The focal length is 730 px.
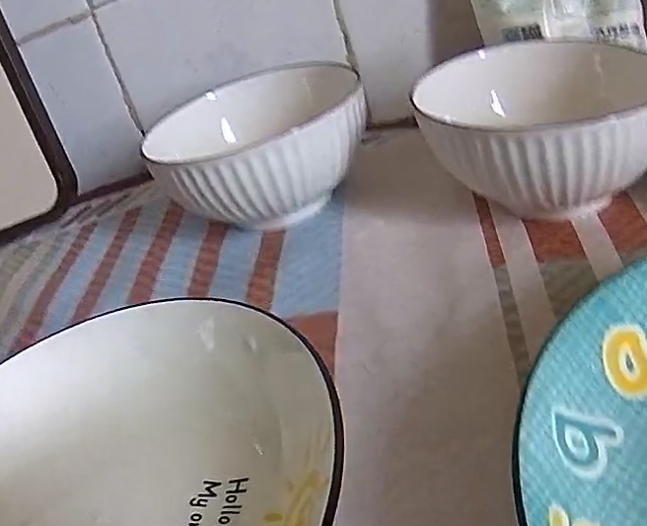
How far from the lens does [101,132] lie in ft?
1.647

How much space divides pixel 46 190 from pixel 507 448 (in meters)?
0.364

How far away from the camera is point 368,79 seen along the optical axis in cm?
47.4

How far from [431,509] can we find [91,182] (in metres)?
0.396

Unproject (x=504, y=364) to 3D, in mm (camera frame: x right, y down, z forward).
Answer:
(64, 34, 253)

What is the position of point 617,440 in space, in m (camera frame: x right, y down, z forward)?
(0.086, 0.048, 0.196)

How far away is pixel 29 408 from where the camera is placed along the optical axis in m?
0.242

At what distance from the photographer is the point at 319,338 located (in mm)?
295

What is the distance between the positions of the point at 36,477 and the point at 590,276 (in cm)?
22.3

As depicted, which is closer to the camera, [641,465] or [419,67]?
[641,465]

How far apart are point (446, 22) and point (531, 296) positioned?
0.237 metres

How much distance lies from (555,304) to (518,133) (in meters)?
0.067

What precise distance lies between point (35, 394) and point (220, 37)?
0.295m

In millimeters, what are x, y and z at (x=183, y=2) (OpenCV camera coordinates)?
(-86, -172, 452)

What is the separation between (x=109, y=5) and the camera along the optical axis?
1.484ft

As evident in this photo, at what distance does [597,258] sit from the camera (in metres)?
0.293

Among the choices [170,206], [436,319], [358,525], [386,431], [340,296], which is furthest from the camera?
[170,206]

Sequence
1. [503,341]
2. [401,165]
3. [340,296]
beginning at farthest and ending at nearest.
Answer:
[401,165] → [340,296] → [503,341]

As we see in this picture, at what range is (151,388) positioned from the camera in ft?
0.772

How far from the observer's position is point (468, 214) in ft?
1.142

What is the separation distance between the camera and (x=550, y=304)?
0.275 metres

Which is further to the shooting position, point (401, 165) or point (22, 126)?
point (22, 126)

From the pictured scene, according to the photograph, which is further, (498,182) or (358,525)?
(498,182)
